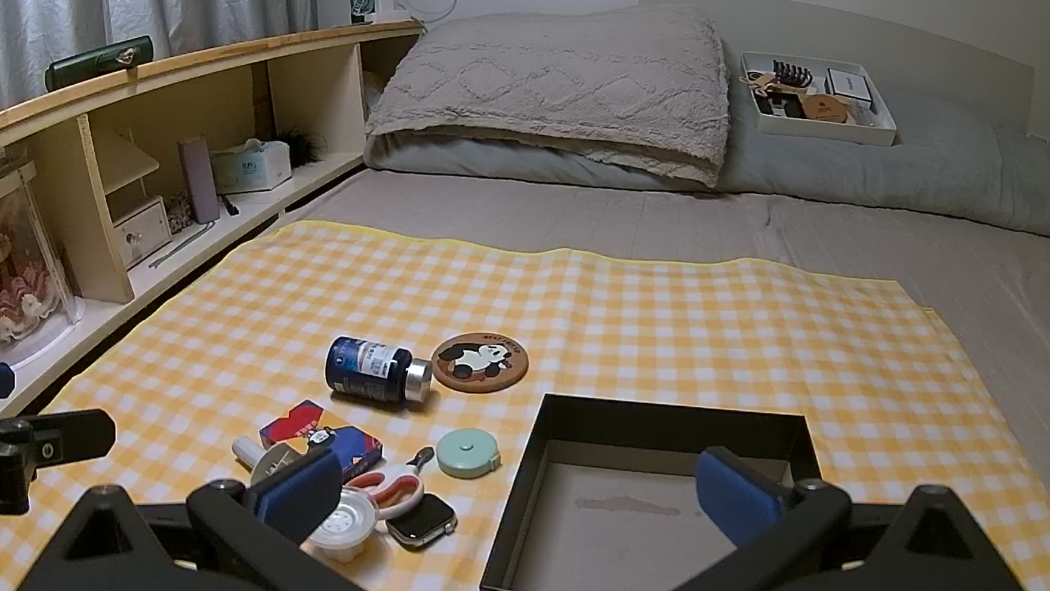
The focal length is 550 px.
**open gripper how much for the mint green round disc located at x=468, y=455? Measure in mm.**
51mm.

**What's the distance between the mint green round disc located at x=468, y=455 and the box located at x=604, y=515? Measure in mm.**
118mm.

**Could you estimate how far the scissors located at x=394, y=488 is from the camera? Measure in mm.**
391mm.

